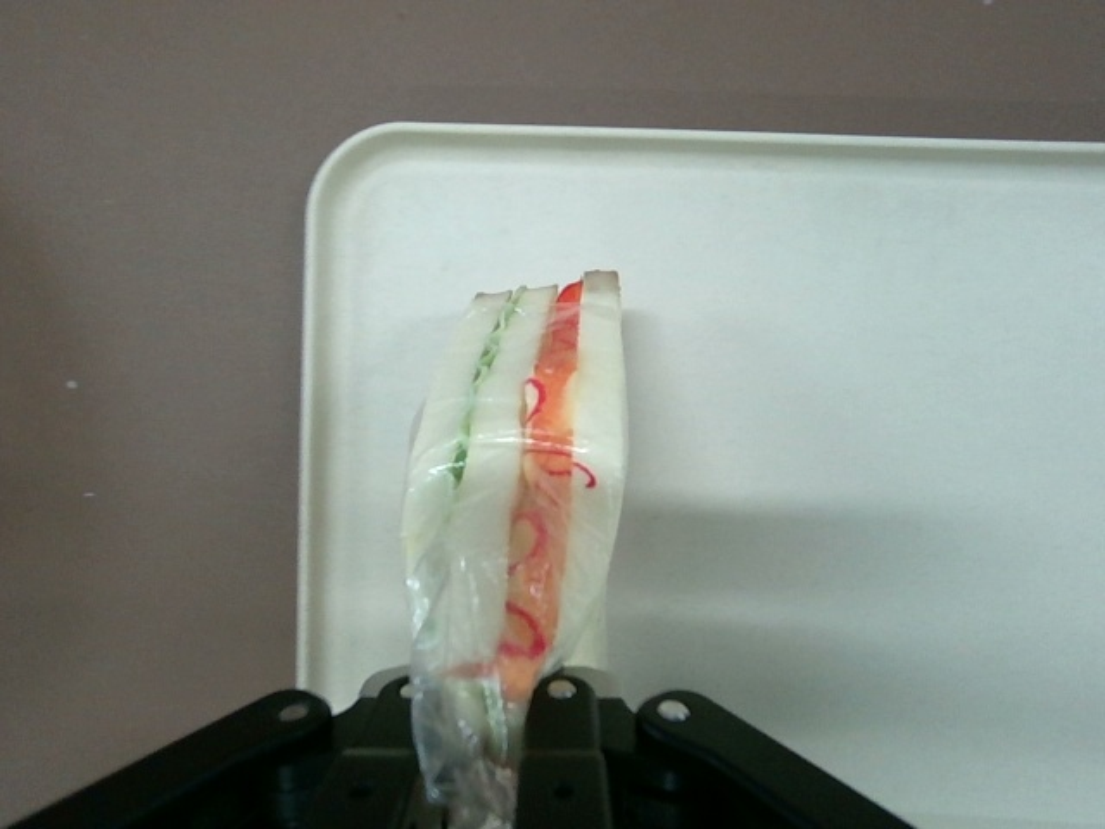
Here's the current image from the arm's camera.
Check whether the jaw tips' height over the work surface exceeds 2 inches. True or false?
true
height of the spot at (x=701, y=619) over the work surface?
It's 0.0 inches up.
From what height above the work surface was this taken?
The camera is at 9.9 inches.
